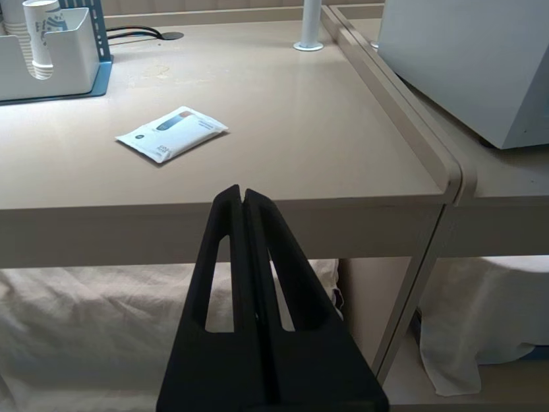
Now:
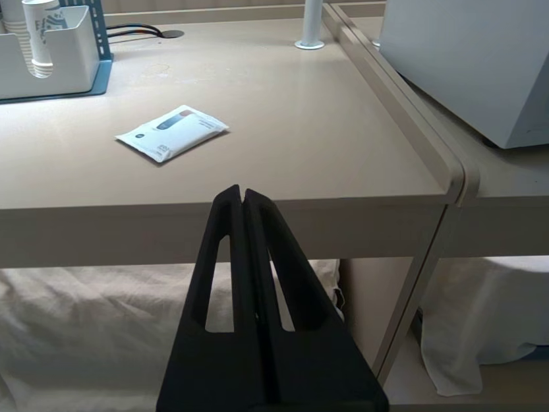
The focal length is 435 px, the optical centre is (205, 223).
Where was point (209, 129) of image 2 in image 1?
[209, 130]
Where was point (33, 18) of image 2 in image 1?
[34, 20]
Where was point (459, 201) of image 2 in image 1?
[457, 201]
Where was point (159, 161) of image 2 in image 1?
[158, 162]
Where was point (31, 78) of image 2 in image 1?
[32, 79]
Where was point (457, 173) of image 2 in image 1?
[454, 173]
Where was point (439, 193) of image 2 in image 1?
[437, 193]
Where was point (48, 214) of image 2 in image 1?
[49, 214]
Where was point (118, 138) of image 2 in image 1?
[118, 138]
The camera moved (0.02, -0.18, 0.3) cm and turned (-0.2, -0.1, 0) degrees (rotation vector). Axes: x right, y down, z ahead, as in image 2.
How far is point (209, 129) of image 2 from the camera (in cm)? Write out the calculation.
Same point in image 1: (209, 130)
Lens distortion: small
Corrected for the turn = (209, 130) rotated by (0.2, 0.1, 0) degrees = (210, 128)
Shift in x = 210 - 209 = 1 px, too small to triangulate
Depth: about 57.4 cm
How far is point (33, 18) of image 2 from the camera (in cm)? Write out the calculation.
Same point in image 1: (34, 20)
Lens distortion: small
Corrected for the turn = (34, 20) rotated by (0.2, 0.1, 0) degrees = (35, 18)
Shift in x = 35 - 33 = 2 px, too small to triangulate
Depth: about 63.3 cm
